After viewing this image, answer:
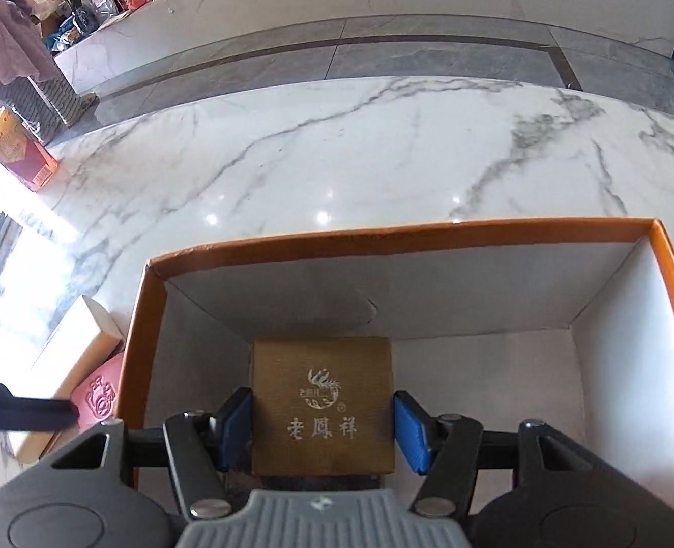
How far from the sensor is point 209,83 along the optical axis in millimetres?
1287

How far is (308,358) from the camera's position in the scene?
0.420 ft

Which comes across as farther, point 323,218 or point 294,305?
point 323,218

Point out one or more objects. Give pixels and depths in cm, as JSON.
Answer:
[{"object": "white box", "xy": [76, 342], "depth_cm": 24.6}, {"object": "orange box", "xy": [381, 235], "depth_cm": 13.1}, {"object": "brown box", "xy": [320, 372], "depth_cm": 12.6}, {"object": "red carton", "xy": [25, 157], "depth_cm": 40.8}, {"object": "marble table", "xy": [330, 157], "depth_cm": 32.5}, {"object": "pink box", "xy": [99, 398], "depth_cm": 23.0}]

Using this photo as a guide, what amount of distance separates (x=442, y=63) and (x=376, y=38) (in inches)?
12.02

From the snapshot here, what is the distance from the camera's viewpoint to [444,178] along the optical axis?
28.6 cm

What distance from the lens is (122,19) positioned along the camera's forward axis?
132.9 cm

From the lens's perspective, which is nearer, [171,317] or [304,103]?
[171,317]

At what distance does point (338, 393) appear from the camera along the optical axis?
0.123 meters

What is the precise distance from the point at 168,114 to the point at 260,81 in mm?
873

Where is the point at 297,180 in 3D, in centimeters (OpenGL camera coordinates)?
(-3.4, 8.1, -32.2)

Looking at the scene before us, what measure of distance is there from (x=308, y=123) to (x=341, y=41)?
3.638 feet

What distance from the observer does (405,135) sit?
32.0cm

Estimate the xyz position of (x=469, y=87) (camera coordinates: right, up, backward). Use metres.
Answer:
(0.135, 0.191, -0.337)

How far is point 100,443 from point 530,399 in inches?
8.17

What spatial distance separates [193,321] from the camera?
0.159m

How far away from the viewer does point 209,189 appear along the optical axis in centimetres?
34.6
